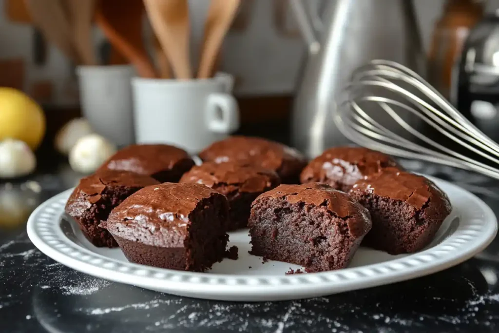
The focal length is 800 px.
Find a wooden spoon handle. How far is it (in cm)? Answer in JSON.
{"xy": [126, 48], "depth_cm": 77.3}
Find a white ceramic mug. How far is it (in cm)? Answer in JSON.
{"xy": [184, 111], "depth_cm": 75.7}
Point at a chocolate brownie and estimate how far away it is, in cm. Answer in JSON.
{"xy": [172, 226], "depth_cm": 51.9}
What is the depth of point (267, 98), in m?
0.915
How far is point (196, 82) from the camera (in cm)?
75.0
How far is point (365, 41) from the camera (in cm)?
71.1
